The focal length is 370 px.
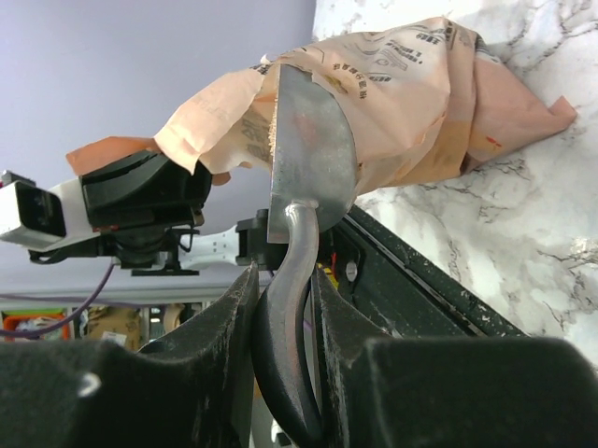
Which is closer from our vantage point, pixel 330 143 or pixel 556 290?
pixel 330 143

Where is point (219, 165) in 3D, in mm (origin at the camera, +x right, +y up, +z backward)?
(-56, 41, -250)

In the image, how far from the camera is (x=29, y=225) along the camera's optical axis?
266 millimetres

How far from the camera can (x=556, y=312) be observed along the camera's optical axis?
24.7 cm

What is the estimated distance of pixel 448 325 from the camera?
1.133 feet

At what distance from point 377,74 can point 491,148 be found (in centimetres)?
11.4

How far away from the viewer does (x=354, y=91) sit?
0.661 ft

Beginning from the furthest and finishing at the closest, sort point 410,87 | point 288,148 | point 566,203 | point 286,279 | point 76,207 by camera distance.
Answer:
point 76,207, point 566,203, point 410,87, point 288,148, point 286,279

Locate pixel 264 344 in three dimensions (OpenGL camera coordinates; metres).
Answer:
(-0.010, -0.034, -0.105)

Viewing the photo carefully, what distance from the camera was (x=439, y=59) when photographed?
0.230 m

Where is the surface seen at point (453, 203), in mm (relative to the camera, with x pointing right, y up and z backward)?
(141, 20, -340)

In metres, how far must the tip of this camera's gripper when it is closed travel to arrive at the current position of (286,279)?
0.026

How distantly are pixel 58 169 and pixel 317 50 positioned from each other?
66.1 cm

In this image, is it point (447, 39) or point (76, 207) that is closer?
point (447, 39)

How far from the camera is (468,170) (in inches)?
12.14

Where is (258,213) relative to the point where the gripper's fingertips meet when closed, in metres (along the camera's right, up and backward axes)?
(-0.055, 0.038, -0.376)

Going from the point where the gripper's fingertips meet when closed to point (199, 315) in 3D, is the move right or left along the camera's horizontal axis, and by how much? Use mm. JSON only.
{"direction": "left", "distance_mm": 20}

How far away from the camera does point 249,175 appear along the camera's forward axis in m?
0.808

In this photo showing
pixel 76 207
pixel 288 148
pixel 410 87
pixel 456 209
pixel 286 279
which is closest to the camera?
pixel 286 279

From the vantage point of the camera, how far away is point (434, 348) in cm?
3.3

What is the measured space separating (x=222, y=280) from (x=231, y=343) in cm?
79.2

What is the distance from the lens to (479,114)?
0.842 ft

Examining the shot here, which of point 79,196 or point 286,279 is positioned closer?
point 286,279

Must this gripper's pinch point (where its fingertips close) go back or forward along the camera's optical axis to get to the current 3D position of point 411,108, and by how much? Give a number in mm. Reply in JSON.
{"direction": "forward", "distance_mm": 58}

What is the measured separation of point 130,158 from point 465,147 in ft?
0.868

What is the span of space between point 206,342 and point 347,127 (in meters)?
0.125

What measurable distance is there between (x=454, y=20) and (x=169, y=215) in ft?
1.051
